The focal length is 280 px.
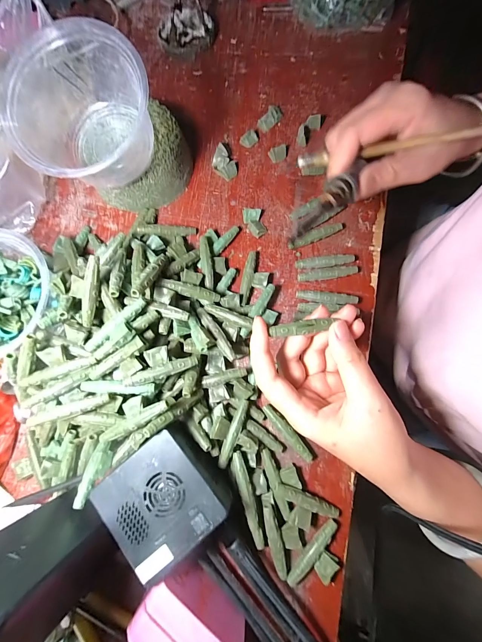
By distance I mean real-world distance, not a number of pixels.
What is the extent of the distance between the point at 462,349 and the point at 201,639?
0.858ft

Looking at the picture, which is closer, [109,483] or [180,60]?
[109,483]

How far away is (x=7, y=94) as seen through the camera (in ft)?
0.693

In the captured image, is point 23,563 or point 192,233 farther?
point 192,233

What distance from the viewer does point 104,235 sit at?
0.296 metres

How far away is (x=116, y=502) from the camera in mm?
195

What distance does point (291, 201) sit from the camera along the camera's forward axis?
0.294 metres

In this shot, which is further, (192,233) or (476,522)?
(192,233)

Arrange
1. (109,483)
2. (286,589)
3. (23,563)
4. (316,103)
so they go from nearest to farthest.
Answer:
(23,563), (109,483), (286,589), (316,103)

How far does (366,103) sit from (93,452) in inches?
13.44

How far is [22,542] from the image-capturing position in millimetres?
161

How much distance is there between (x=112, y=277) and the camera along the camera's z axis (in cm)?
22.1

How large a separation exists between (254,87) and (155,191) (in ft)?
0.607

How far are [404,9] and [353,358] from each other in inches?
17.99

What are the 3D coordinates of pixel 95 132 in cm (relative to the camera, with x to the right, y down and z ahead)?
(-13.9, -18.1, 26.3)

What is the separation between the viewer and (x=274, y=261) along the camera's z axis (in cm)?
28.0

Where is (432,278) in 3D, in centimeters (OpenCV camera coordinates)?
(17.4, -3.9, 25.1)

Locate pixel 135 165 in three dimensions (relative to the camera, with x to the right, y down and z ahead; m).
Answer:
(-0.098, -0.144, 0.256)

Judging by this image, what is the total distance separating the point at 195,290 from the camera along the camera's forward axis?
24.2 cm

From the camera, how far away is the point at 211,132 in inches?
12.53

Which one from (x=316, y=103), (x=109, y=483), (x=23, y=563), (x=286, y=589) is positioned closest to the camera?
(x=23, y=563)

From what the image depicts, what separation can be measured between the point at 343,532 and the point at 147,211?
34.8 cm

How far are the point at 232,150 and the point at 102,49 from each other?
13.9 cm
